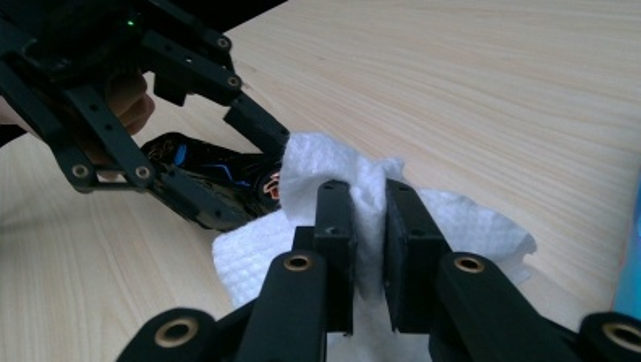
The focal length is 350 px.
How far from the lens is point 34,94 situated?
0.143m

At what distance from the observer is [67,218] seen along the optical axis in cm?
28.9

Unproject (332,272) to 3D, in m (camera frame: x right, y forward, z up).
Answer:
(0.003, 0.073, -0.019)

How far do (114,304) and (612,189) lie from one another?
0.955 feet

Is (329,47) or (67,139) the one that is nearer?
(67,139)

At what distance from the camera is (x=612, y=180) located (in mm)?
187

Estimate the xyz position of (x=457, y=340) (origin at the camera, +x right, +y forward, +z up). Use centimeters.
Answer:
(2.4, 6.0, -2.8)

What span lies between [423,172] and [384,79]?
12.9cm

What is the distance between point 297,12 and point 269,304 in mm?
538

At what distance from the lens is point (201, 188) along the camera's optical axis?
0.162 metres

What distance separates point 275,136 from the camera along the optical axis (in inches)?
7.37

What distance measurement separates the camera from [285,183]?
0.101m

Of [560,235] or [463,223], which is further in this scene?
[560,235]

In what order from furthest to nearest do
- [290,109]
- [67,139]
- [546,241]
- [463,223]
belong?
[290,109] → [546,241] → [67,139] → [463,223]

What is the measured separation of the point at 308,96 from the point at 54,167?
0.885 ft

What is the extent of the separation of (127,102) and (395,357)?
0.185 m

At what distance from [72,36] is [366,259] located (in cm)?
15.6

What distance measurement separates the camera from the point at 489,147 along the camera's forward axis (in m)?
0.227

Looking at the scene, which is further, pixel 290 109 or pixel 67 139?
pixel 290 109

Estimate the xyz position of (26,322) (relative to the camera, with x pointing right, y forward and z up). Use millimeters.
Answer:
(-182, 222, -88)

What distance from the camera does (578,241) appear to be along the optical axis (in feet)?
0.552

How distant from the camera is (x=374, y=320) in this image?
9.2 cm

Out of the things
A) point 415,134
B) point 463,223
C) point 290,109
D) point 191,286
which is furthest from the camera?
point 290,109
